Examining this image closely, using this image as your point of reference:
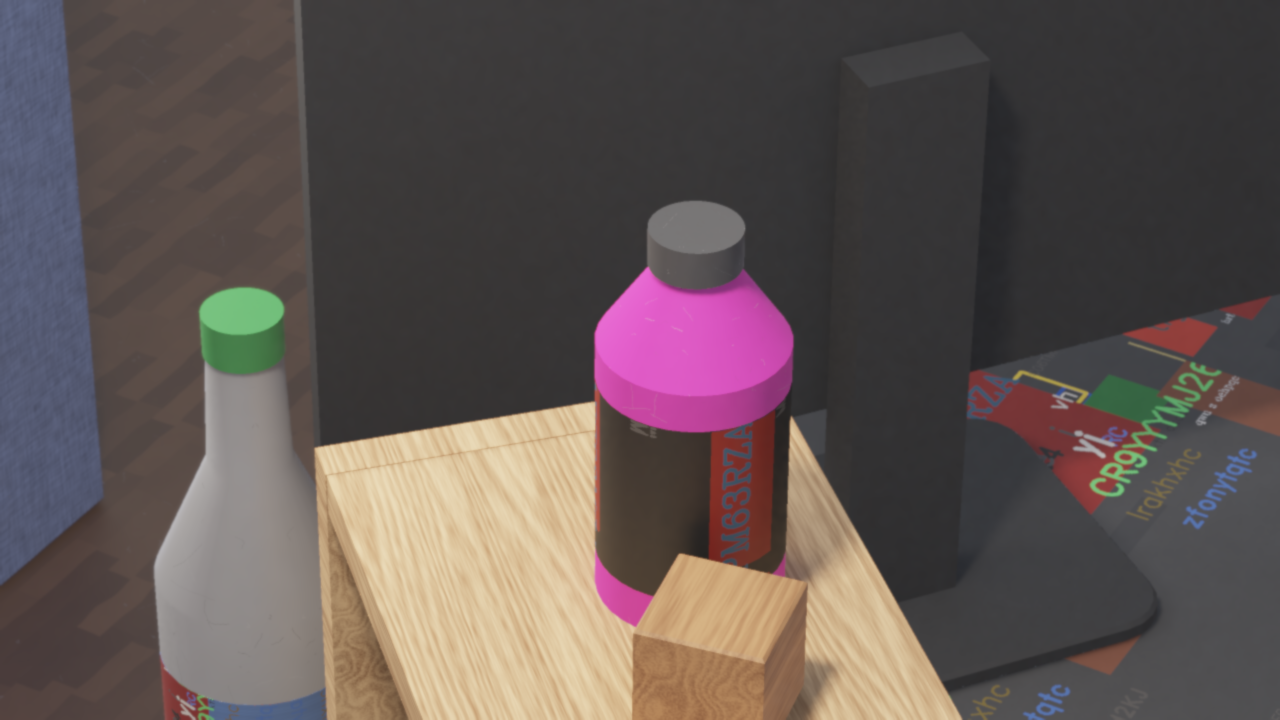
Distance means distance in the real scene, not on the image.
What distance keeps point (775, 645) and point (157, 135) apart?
8.428ft

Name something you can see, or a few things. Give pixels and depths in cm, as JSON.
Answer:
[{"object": "monitor", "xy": [862, 230], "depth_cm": 167.3}]

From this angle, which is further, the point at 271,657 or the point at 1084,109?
the point at 1084,109

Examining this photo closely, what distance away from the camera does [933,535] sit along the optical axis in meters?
1.784

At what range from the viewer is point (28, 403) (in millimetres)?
3144

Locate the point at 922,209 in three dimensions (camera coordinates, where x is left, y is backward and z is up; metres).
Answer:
(-0.116, -1.681, 0.062)

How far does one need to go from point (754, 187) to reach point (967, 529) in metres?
0.246

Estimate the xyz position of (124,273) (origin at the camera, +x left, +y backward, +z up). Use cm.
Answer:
(44.9, -355.7, 7.5)

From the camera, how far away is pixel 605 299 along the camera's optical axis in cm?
167.2

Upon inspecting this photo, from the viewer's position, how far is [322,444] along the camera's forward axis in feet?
5.417

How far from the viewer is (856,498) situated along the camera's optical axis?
1753mm

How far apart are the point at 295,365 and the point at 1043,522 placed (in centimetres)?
166.7

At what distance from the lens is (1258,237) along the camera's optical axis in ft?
5.925

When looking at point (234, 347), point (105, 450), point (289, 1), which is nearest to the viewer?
point (234, 347)

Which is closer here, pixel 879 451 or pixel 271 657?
pixel 271 657

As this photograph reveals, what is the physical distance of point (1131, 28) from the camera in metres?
1.710

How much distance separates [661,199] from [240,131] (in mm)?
2135

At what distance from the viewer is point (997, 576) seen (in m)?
1.813
